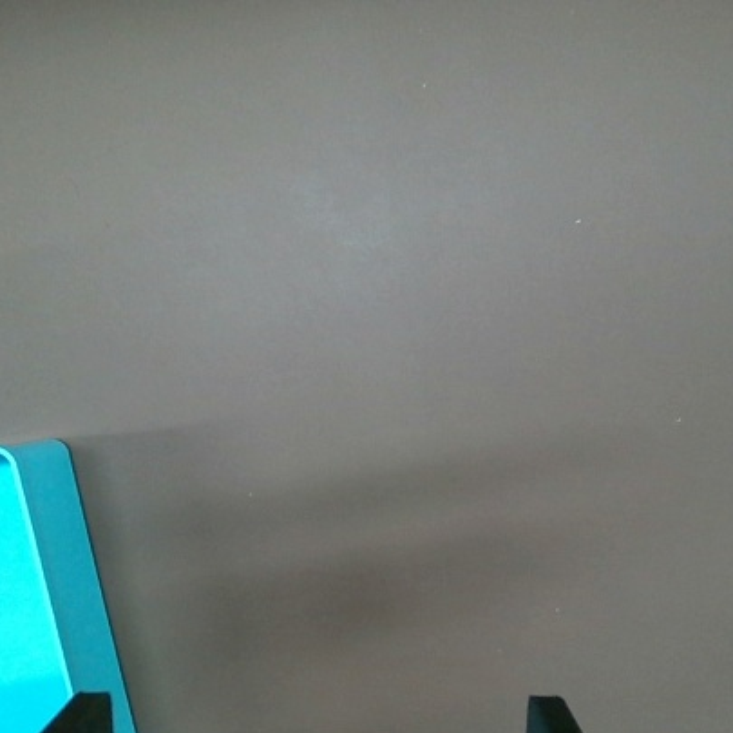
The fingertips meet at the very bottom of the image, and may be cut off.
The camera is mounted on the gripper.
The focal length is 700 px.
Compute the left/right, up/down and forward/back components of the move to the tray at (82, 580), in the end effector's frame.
left by 8.2 in, down by 2.9 in and forward by 14.2 in
